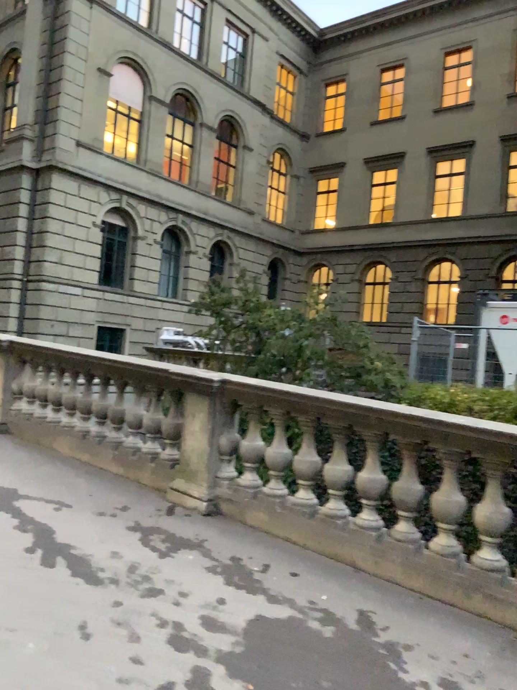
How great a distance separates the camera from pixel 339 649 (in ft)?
8.91

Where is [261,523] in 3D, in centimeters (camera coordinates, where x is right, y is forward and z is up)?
(3, 411, -133)

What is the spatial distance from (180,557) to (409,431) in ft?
5.26

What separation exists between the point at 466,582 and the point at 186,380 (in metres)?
2.46

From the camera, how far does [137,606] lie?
2.92 m

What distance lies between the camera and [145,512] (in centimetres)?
423

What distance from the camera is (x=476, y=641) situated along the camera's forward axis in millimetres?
2893

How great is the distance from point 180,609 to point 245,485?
4.56 feet

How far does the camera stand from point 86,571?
324cm

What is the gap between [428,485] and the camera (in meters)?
3.47

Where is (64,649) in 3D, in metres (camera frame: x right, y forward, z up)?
(-0.84, 2.50, -1.36)

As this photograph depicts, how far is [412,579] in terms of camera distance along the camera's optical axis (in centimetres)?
340

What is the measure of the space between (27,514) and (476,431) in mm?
3013

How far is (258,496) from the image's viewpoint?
4188 millimetres

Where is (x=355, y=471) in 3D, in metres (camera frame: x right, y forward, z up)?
(0.64, 3.77, -0.88)

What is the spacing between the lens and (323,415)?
389 centimetres

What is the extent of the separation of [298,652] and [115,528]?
5.54 ft
